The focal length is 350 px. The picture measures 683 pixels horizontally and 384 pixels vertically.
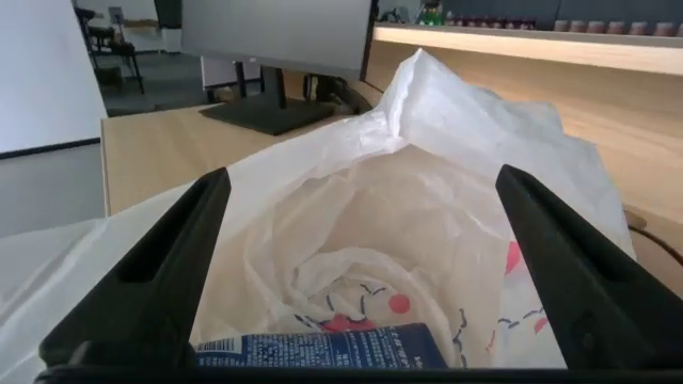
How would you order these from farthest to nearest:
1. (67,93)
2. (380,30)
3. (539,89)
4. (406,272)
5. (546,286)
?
(67,93)
(380,30)
(539,89)
(406,272)
(546,286)

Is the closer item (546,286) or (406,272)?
(546,286)

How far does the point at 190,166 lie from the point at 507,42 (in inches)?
17.19

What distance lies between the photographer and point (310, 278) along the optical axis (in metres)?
0.26

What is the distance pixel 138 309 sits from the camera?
0.07 m

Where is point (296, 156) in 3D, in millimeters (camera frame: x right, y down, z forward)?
(-30, -25, 239)

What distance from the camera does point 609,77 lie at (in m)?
0.35

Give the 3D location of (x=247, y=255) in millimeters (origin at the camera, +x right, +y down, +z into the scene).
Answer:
(-68, 47, 257)

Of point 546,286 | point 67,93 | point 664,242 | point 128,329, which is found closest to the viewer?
point 128,329

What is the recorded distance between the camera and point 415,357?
20.4 centimetres

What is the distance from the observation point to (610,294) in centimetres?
7.1

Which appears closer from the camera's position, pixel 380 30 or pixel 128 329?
pixel 128 329

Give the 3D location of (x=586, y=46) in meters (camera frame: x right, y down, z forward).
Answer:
(0.217, -0.129, 0.304)

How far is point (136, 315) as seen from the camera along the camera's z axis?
0.07 m

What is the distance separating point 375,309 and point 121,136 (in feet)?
1.90

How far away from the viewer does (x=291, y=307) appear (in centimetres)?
24.6

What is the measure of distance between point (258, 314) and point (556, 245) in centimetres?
20.4

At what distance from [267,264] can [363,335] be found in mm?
89

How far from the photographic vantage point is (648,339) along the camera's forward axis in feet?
0.20

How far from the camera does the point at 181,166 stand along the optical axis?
50.8cm

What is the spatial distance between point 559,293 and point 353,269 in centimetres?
18.5

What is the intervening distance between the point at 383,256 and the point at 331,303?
52 millimetres

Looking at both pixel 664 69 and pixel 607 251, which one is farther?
pixel 664 69
